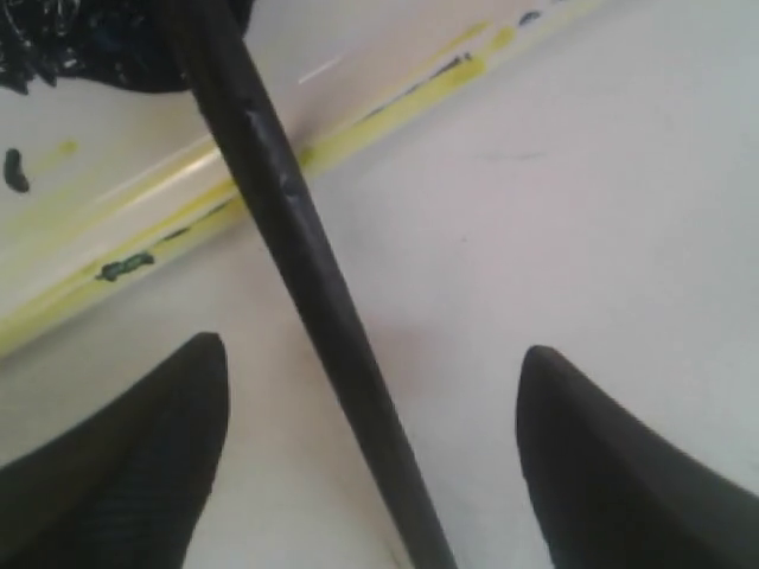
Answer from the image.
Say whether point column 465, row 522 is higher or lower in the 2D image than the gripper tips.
lower
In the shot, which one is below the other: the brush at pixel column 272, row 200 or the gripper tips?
the gripper tips
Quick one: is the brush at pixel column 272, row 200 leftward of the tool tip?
yes
